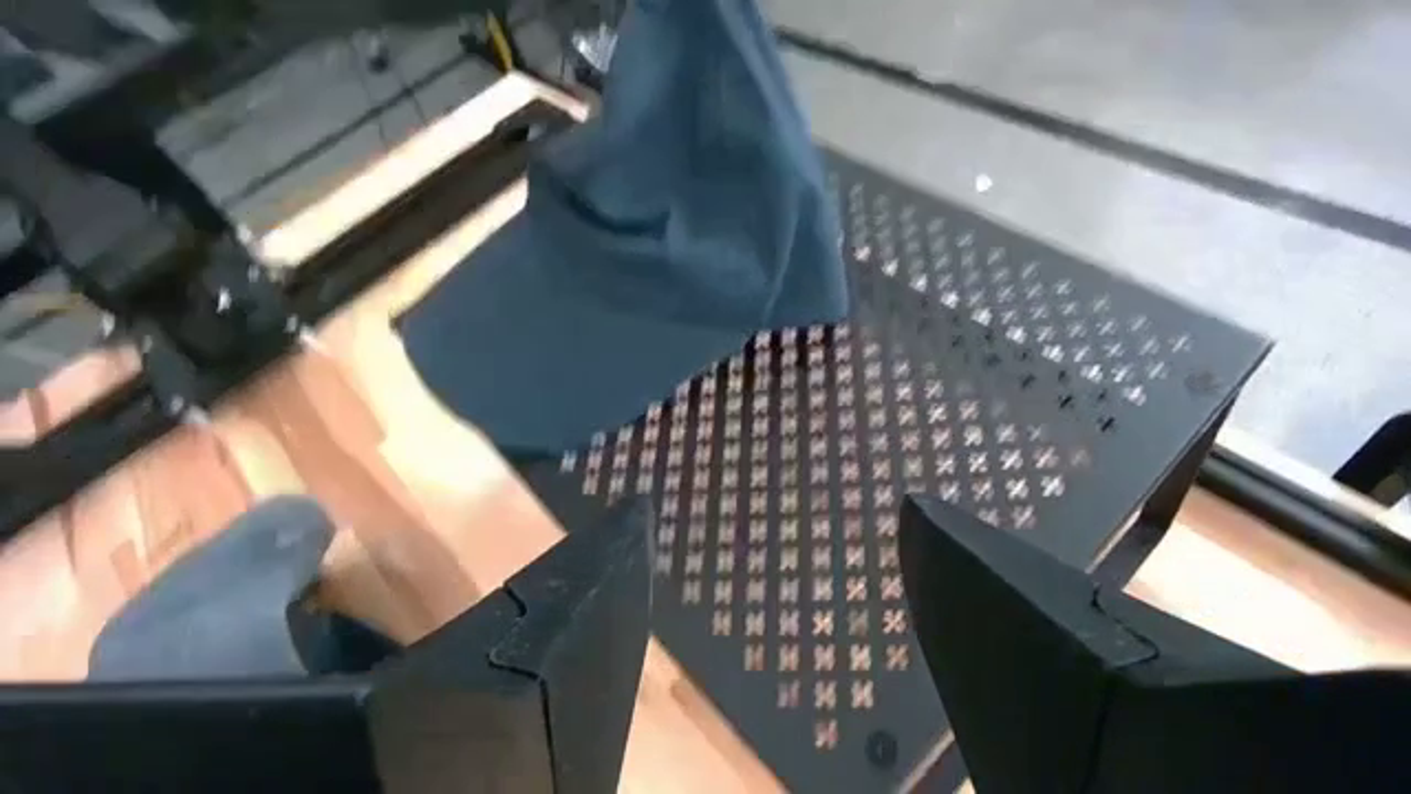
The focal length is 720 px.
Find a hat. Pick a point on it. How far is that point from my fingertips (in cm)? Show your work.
Where the fingertips would meet: at (789, 521), depth ≈ 10.9 cm
Hat: at (664, 254), depth ≈ 27.7 cm
Ahead = object depth - fingertip depth = 27.7 - 10.9 = 16.8 cm
Right of the fingertips ≈ -3.2 cm
Down from the fingertips ≈ -7.5 cm
Distance = √(ahead² + right² + down²) = √(16.8² + (-3.2)² + (-7.5)²) = 18.7 cm
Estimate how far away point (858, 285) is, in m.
0.315
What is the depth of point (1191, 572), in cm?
36.5
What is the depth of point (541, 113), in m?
0.745
